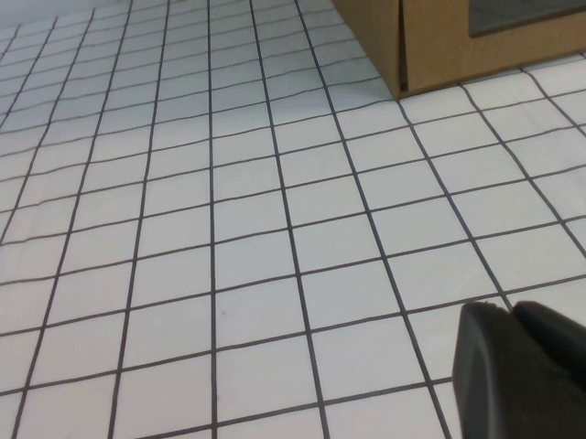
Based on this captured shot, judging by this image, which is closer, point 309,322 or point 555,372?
point 555,372

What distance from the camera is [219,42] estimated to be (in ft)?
1.817

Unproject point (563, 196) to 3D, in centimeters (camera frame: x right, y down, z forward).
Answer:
(15.6, -1.7, 31.5)

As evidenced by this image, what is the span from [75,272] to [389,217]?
19.1cm

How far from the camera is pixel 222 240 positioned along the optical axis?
0.336 meters

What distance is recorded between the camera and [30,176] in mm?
424

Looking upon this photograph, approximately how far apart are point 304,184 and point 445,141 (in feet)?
0.326

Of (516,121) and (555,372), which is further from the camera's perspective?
(516,121)

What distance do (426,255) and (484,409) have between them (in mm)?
233

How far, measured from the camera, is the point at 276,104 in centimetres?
44.6

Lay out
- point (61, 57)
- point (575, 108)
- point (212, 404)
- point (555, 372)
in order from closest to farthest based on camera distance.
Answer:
1. point (555, 372)
2. point (212, 404)
3. point (575, 108)
4. point (61, 57)

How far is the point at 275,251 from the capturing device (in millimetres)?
321

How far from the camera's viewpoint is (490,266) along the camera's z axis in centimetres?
28.7

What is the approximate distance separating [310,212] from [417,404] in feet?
0.458

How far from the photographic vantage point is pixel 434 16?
378mm

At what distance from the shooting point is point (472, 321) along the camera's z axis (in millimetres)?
104

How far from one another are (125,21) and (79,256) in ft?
1.284

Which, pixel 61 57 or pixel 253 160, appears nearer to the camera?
pixel 253 160

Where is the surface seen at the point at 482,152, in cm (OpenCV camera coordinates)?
(12.5, -4.8, 35.7)

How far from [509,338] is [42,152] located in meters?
0.432

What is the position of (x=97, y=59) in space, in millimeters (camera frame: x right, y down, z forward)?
(-194, -171, 570)

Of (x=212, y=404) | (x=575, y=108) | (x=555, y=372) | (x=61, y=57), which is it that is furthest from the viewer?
(x=61, y=57)

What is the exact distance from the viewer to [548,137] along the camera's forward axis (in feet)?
1.171
